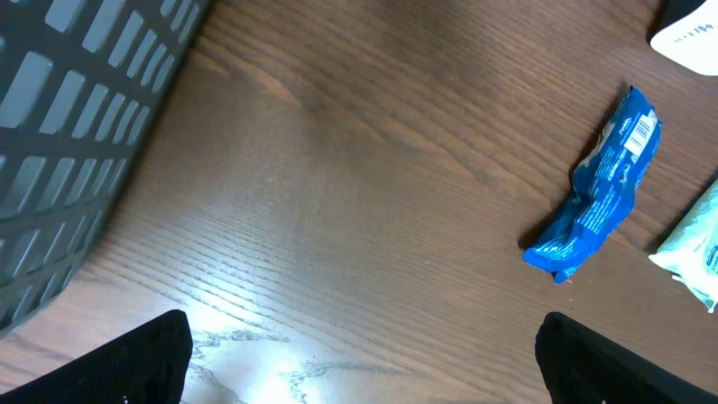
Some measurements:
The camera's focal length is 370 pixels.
Should the jaws be shifted right to match up with the blue packet at x=601, y=184? (Y/N)
Answer: Y
Range to the blue packet at x=601, y=184? Tell me briefly.
Answer: Seen from the camera, the blue packet at x=601, y=184 lies at a depth of 29.8 centimetres.
